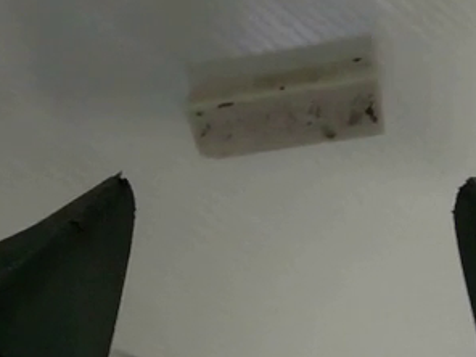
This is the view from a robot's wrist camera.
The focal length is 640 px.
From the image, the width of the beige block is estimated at 2.7cm.
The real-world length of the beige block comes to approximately 5.3cm.
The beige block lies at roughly 17.3cm from the camera.
